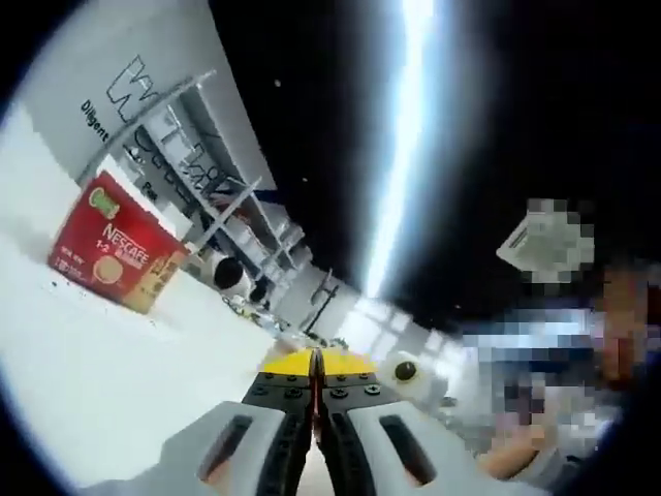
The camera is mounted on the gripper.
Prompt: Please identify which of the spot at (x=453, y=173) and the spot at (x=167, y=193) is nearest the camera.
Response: The spot at (x=453, y=173)

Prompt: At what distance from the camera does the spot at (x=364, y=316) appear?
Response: 4.97 m

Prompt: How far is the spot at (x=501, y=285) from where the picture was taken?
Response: 2.17 m

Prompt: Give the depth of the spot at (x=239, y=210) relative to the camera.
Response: 3.18 m

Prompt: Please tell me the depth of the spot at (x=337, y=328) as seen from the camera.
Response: 4.87 m

